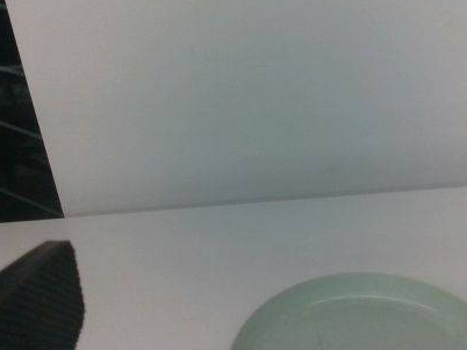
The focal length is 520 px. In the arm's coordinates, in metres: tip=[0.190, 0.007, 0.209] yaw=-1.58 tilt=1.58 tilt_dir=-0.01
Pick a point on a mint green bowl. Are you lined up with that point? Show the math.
Mint green bowl: at (371, 313)
Where the gripper would land, going straight down: below the picture
Offset right in the picture ≈ 0.063 m
Offset up in the picture ≈ 0.226 m
Picture right, in the arm's axes = (cos(yaw), sin(yaw)) = (cos(-1.58), sin(-1.58)) = (-0.009, -1.000)
Picture up, in the arm's axes = (-sin(yaw), cos(yaw)) = (1.000, -0.009)
Move = offset right × picture right + offset up × picture up = 0.063 × (-0.009, -1.000) + 0.226 × (1.000, -0.009) = (0.225, -0.065) m
Target = tip + move = (0.190, 0.007) + (0.225, -0.065) = (0.415, -0.058) m
Length of the move = √(0.225² + (-0.065)²) = 0.234 m
Lined up (within 0.02 m)? 0.234 ≥ 0.02, so no
